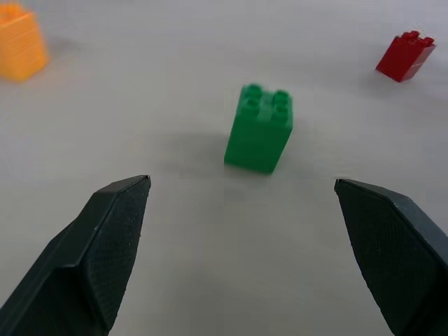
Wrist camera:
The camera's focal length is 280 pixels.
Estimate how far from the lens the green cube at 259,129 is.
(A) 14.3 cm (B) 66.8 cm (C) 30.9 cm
A
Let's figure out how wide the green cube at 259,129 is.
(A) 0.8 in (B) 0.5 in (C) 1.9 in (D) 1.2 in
D
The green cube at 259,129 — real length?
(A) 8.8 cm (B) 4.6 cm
B
